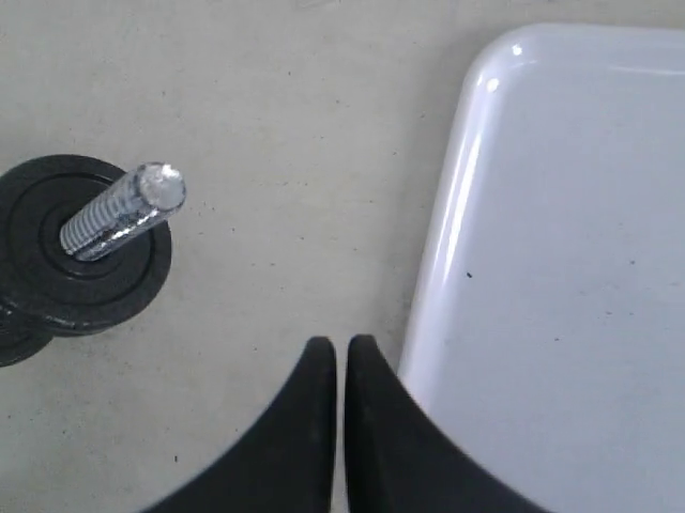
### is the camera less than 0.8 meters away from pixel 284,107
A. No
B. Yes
B. Yes

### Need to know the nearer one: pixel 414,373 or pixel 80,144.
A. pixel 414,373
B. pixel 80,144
A. pixel 414,373

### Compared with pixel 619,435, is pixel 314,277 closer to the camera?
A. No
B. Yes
A. No

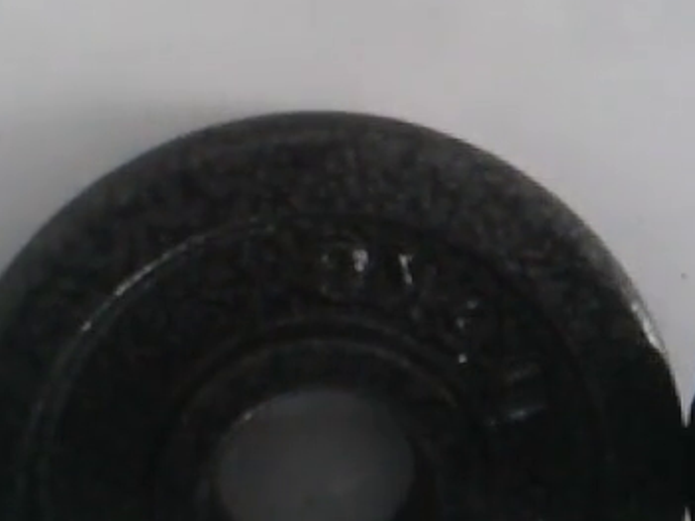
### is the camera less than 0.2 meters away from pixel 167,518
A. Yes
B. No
A. Yes

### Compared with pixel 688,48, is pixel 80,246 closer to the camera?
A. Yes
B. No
A. Yes

